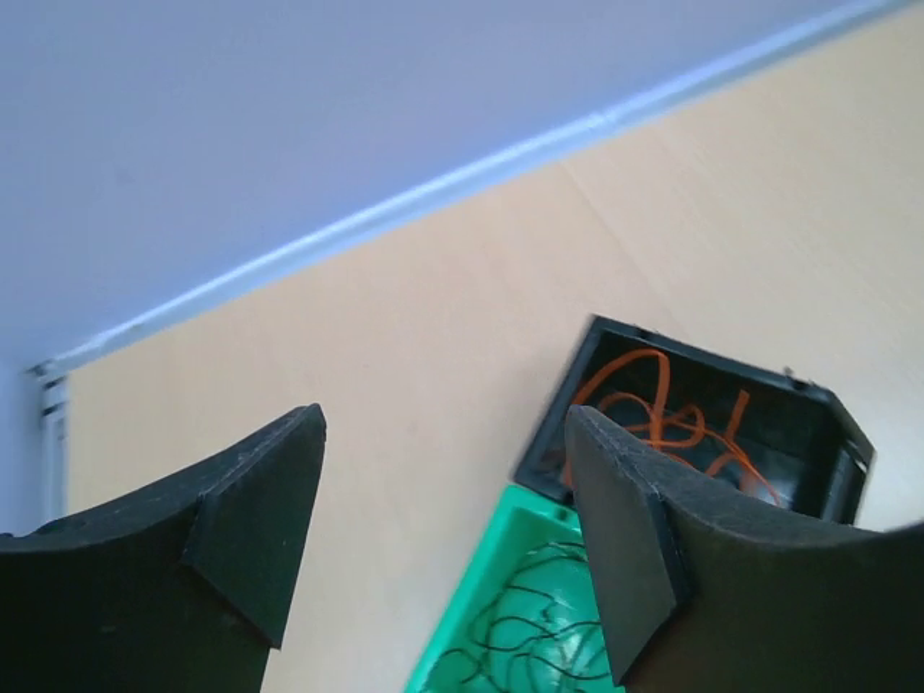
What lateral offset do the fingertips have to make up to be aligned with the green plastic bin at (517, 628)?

In the left-right direction, the green plastic bin at (517, 628) is displaced from the claw by 3.8 centimeters to the right.

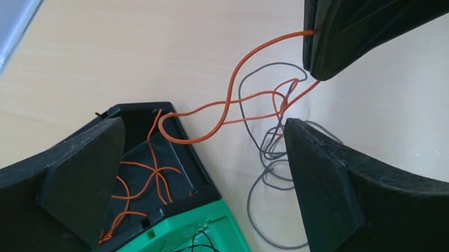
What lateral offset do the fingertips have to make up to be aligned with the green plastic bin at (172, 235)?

In the left-right direction, the green plastic bin is displaced from the claw by 3.0 centimeters to the left.

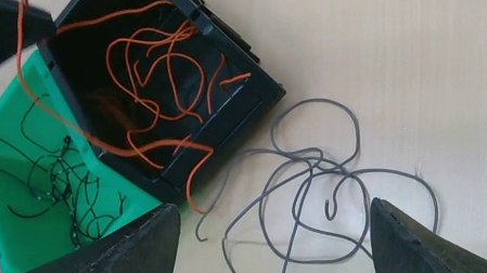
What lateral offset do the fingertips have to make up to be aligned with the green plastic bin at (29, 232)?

In the left-right direction, the green plastic bin is displaced from the claw by 20.8 centimeters to the left.

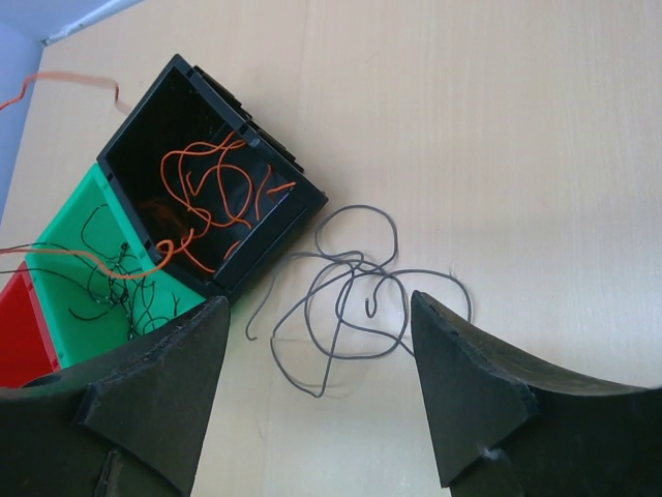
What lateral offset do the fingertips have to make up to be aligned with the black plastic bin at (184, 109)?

In the left-right direction, the black plastic bin at (184, 109) is displaced from the claw by 12.9 centimeters to the left.

